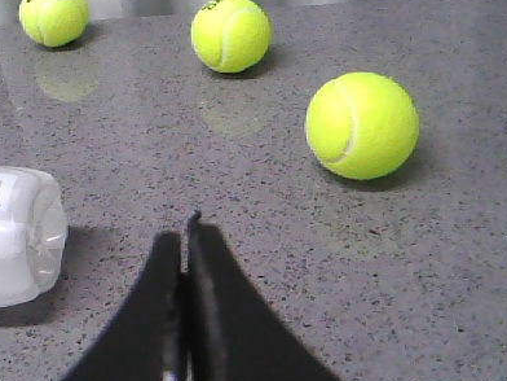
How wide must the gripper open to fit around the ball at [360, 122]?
about 2.6 in
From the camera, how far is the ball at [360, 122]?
about 14.5 in
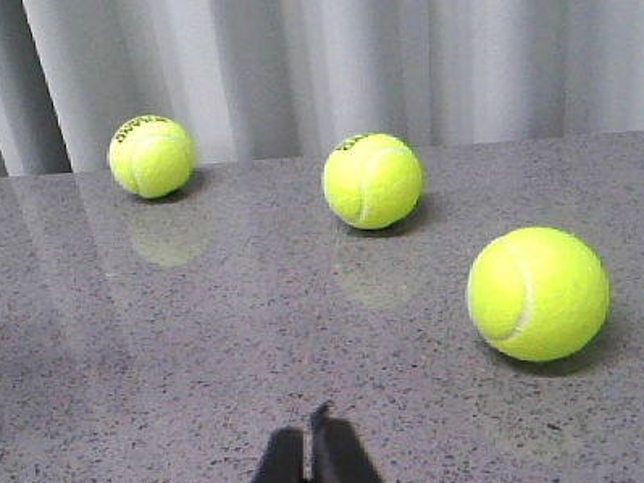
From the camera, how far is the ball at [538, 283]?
about 14.5 in
